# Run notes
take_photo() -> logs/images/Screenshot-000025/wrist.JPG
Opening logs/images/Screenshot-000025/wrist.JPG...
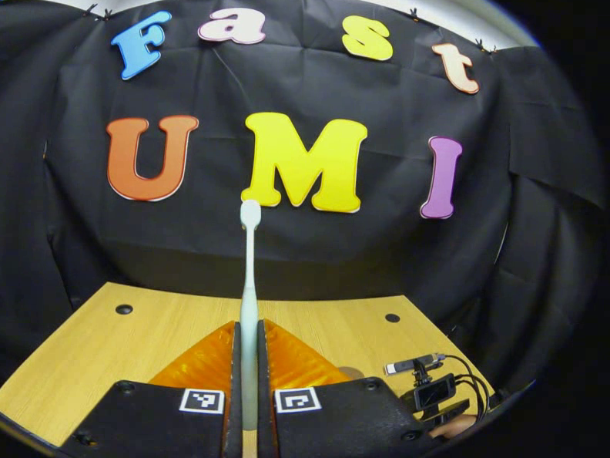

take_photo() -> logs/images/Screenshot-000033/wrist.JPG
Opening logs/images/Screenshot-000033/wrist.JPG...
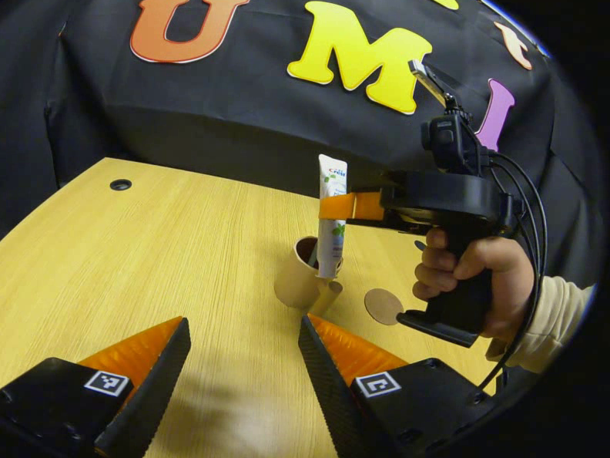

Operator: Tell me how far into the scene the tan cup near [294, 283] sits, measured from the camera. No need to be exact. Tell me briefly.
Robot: It's 34 centimeters away.
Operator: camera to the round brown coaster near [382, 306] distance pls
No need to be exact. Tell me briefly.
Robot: Estimated at 43 centimeters.
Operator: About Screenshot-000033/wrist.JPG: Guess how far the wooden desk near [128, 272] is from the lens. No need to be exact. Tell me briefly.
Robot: Its depth is about 29 centimeters.
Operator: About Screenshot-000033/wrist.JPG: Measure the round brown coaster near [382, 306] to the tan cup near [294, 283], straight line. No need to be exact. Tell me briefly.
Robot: 20 centimeters
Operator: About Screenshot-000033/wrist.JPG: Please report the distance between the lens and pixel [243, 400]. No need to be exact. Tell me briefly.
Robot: Somewhere near 21 centimeters.
